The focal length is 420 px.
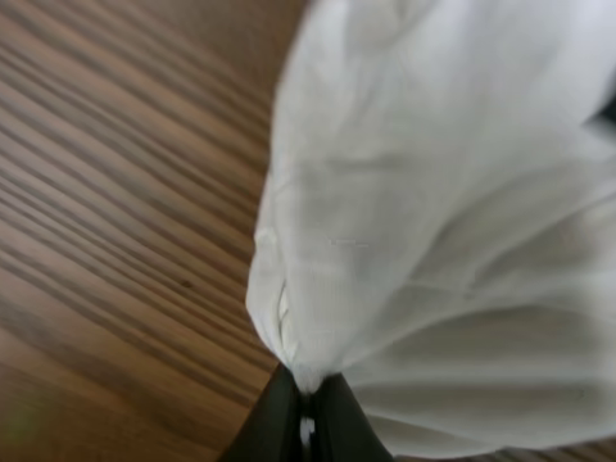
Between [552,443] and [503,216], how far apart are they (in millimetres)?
125

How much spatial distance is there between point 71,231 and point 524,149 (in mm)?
163

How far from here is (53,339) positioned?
166 millimetres

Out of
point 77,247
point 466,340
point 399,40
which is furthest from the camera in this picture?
point 466,340

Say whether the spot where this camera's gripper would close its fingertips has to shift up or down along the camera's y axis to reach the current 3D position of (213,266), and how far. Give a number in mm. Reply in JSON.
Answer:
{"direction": "up", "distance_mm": 21}

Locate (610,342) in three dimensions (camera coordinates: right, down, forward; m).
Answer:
(0.131, 0.048, 0.178)

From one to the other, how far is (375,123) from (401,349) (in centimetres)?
9.3

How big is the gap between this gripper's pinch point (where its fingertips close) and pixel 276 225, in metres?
0.066

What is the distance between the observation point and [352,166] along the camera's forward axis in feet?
0.482

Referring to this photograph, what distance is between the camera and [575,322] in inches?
6.82

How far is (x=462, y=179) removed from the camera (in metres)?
0.151

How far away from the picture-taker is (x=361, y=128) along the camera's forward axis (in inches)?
5.56

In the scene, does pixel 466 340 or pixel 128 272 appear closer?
pixel 128 272

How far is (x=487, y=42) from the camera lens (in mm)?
130

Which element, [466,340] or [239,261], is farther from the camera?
[466,340]

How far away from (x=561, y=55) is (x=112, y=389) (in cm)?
21.1

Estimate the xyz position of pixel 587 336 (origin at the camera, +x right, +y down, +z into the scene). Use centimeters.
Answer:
(12.0, 4.6, 17.7)

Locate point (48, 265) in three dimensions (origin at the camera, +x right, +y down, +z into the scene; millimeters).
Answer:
(-96, 13, 153)

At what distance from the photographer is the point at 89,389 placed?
0.177 metres

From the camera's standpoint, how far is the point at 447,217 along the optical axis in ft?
0.515

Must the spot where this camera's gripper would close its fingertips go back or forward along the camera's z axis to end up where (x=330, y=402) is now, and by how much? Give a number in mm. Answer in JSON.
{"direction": "back", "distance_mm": 24}

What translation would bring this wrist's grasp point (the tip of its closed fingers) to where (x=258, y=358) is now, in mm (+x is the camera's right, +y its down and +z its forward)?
(-20, 18, 75)

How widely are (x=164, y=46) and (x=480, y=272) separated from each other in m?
0.139

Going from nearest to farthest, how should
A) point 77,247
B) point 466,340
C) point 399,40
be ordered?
point 399,40 → point 77,247 → point 466,340

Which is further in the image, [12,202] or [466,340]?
[466,340]

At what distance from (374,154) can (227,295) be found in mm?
75

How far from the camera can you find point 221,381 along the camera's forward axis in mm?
175
